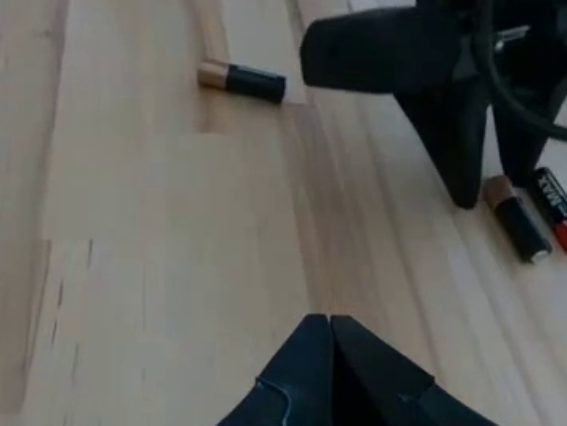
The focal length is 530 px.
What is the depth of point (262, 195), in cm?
25.2
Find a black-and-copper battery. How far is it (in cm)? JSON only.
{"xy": [530, 245], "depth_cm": 25.5}
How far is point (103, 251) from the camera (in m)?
0.219
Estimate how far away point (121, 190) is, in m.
0.239
